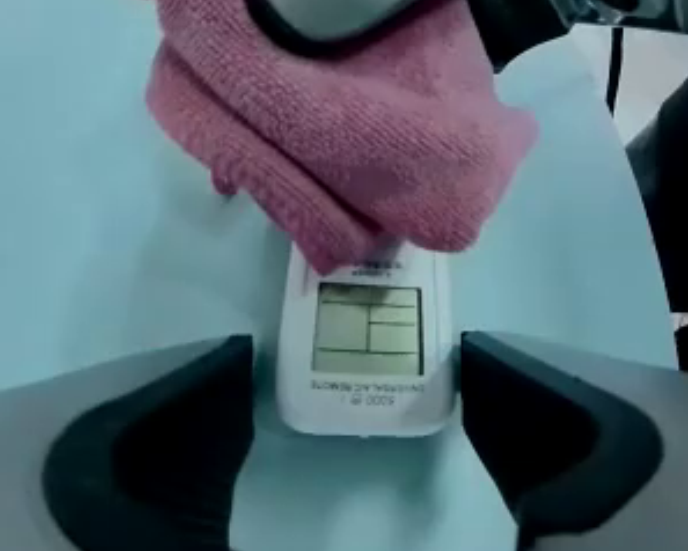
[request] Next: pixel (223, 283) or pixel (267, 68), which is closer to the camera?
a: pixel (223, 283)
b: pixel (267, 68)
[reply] b: pixel (267, 68)
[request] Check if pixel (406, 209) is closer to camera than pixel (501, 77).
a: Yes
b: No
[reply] a: Yes
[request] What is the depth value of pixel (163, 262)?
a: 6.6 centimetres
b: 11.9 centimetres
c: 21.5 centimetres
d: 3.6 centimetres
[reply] b: 11.9 centimetres
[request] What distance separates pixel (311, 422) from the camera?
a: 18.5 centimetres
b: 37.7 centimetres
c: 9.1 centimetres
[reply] c: 9.1 centimetres
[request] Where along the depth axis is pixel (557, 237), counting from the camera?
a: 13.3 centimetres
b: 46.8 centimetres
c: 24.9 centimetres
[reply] a: 13.3 centimetres
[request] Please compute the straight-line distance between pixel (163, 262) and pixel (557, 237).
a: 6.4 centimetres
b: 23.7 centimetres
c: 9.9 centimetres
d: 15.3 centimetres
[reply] d: 15.3 centimetres
